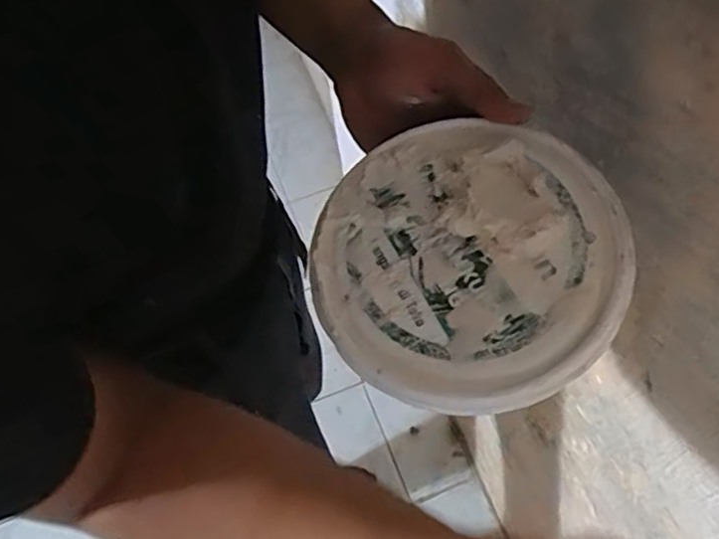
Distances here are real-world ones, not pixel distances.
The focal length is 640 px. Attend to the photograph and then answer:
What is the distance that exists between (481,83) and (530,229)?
0.347 feet

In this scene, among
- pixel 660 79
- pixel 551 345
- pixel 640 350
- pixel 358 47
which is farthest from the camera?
pixel 640 350

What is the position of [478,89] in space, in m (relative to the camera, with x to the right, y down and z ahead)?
(0.073, -0.110, 0.391)

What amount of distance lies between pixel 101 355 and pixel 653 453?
0.464m

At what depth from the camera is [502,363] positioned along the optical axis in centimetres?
33.2

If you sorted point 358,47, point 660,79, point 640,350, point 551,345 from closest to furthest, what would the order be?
point 551,345, point 660,79, point 358,47, point 640,350

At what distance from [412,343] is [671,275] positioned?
0.716 ft

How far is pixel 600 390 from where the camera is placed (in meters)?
0.631

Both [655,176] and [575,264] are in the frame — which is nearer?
[575,264]

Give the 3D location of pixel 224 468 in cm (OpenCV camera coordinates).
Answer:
(-7.4, 11.0, 36.1)

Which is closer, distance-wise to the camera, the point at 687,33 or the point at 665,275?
the point at 687,33

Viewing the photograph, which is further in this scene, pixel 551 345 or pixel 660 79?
pixel 660 79

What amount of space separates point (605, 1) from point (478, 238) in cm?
18.9

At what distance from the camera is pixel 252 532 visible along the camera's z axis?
0.340 m

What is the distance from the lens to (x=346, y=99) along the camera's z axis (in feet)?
1.483

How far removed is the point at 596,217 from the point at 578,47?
0.174m

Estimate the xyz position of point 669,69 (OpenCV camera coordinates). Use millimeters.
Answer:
(185, -119, 374)

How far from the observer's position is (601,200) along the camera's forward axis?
35.4 cm

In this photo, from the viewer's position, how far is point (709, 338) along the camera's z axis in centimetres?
42.7

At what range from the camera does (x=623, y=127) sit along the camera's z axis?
0.438 m

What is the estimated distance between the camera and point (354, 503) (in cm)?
34.9

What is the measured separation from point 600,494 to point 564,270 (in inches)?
19.19

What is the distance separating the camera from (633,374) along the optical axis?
550mm
